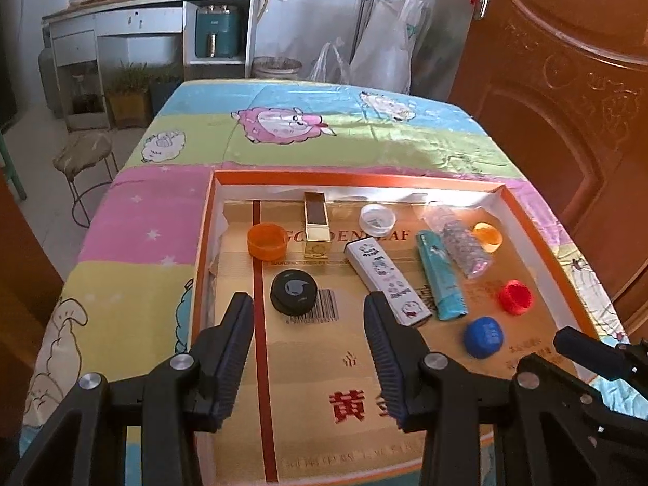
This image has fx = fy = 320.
i want the black cap @ (292, 287) where the gold box @ (318, 238) is. how far left/right, up/down and forward/back in camera terms?
Options: 0.7 inches to the right / 1.1 inches up / 1.2 inches forward | 0.7 inches to the right / 1.1 inches down / 1.2 inches forward
0.7 inches to the right / 1.1 inches up / 1.2 inches forward
Would a 2 inches gap between the fingers be wide enough for the black cap @ (292, 287)?
Options: No | Yes
Yes
